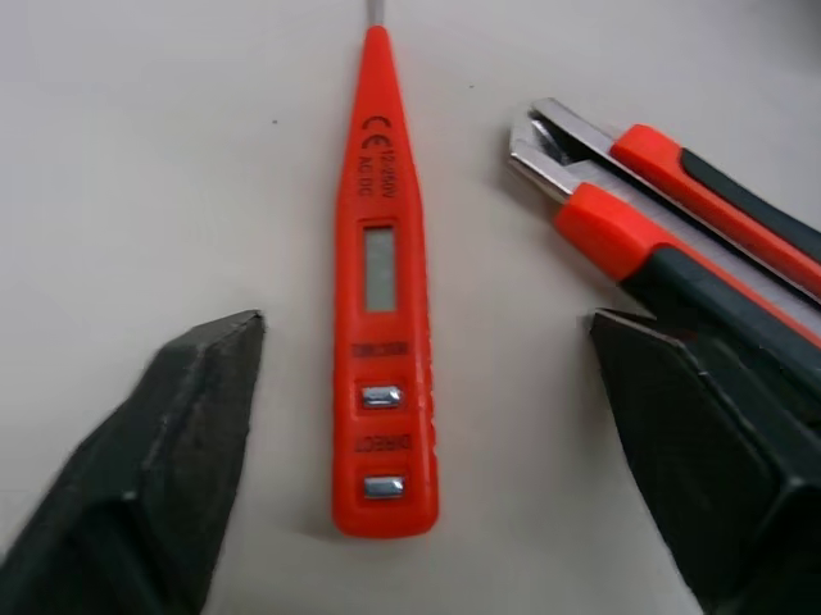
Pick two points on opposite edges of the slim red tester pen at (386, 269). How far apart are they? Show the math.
True span ≈ 1.8 cm
Endpoints: (335, 269), (426, 269)
Span in pixels = 426 − 335 = 91 px
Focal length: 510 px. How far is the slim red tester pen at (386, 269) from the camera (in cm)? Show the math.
Distance = focal length × true span ÷ span in pixels = 510 × 1.8 ÷ 91 = 10.1 cm
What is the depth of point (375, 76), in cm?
11.7
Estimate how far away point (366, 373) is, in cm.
9.4
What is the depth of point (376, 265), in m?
0.100
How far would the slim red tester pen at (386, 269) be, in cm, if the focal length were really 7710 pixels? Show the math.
Distance = focal length × true span ÷ span in pixels = 7710 × 1.8 ÷ 91 = 152.5 cm
